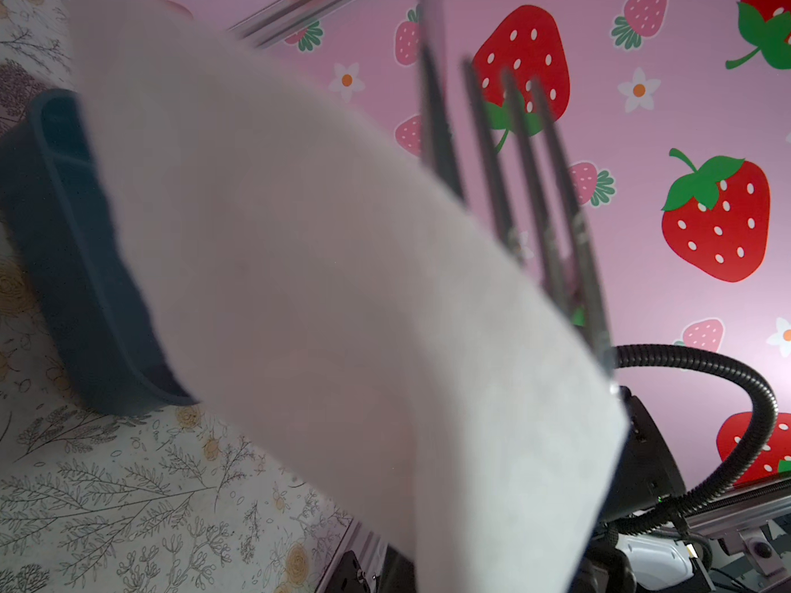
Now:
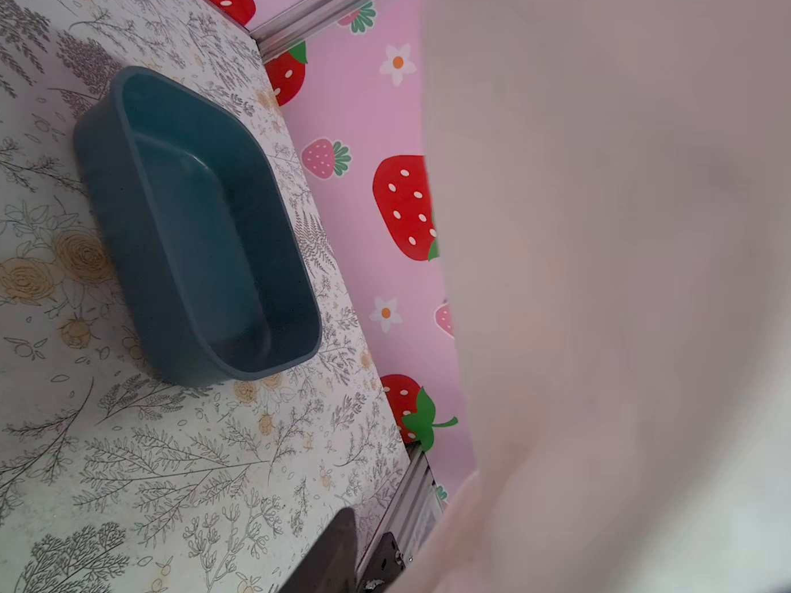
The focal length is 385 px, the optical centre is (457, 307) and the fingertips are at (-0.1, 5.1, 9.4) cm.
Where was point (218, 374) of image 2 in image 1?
[153, 399]
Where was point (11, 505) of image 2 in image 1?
out of view
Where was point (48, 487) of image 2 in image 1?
out of view
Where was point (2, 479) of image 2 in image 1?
out of view
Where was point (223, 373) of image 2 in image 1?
[157, 398]
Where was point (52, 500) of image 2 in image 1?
out of view
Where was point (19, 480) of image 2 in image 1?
out of view
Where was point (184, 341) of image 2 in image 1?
[113, 367]
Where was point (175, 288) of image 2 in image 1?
[101, 315]
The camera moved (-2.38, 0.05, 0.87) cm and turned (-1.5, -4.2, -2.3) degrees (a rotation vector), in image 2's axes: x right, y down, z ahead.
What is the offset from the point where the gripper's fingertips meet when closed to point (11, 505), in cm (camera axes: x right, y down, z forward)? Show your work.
Match in image 1: out of view, so can't triangulate
Estimated depth ~ 20.4 cm
Right of the camera ~ -23.8 cm
Down from the camera ~ 9.8 cm
From the fingertips = (right, down, depth) - fingertips = (-23.8, 9.8, 20.4) - (-0.1, 5.1, 9.4) = (-23.7, 4.7, 11.0) cm
Between the fingers? no
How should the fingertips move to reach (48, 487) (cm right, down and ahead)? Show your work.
Match in image 1: out of view, so can't triangulate
Estimated depth ~ 22.0 cm
Right of the camera ~ -23.4 cm
Down from the camera ~ 9.6 cm
From the fingertips = (right, down, depth) - fingertips = (-23.4, 9.6, 22.0) - (-0.1, 5.1, 9.4) = (-23.3, 4.5, 12.6) cm
Between the fingers? no
